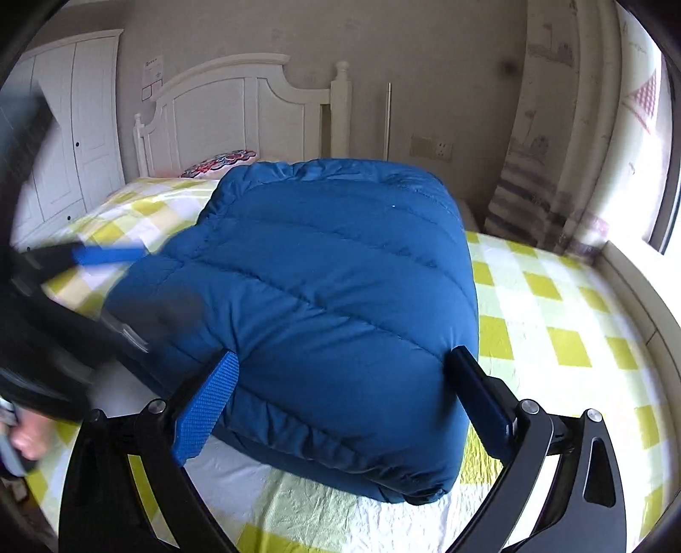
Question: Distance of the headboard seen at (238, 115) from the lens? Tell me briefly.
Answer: The z-distance from the camera to the headboard seen at (238, 115) is 106.3cm.

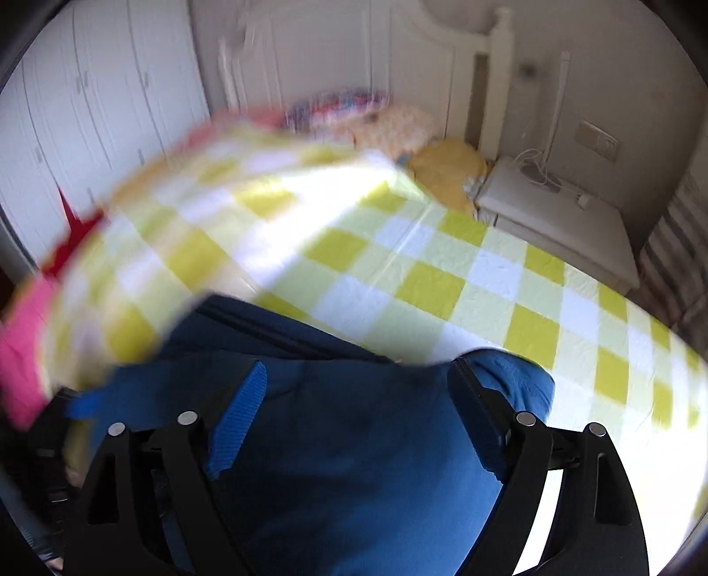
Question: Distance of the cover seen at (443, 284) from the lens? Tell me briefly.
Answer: The z-distance from the camera to the cover seen at (443, 284) is 27.6cm.

